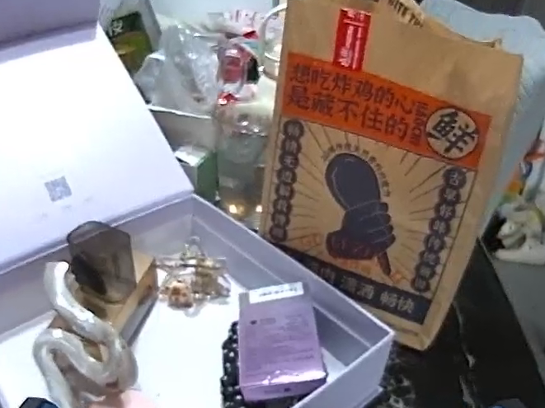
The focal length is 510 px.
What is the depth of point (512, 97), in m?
0.264
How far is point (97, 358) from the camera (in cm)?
30.7
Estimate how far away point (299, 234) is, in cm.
38.0
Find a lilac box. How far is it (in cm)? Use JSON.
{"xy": [25, 122], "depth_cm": 38.7}
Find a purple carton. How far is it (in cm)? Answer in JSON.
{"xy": [281, 360], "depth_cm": 30.0}
